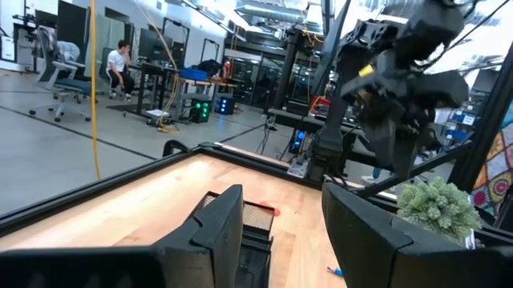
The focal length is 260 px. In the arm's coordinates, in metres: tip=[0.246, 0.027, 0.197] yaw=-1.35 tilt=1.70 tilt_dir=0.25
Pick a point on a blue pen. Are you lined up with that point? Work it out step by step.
Blue pen: pixel (332, 270)
Where the gripper would land if lowered vertically: below the image
Offset right in the image ≈ 0.157 m
Offset up in the image ≈ 0.253 m
Image right, in the arm's axes = (cos(yaw), sin(yaw)) = (cos(-1.35), sin(-1.35)) = (0.219, -0.976)
Image up, in the arm's axes = (-sin(yaw), cos(yaw)) = (0.976, 0.219)
Move = offset right × image right + offset up × image up = 0.157 × (0.219, -0.976) + 0.253 × (0.976, 0.219) = (0.281, -0.098) m
Goal = tip + move = (0.246, 0.027) + (0.281, -0.098) = (0.527, -0.071) m
Length of the move = √(0.281² + (-0.098)²) = 0.298 m
Lined up (within 0.02 m)? 0.298 ≥ 0.02, so no
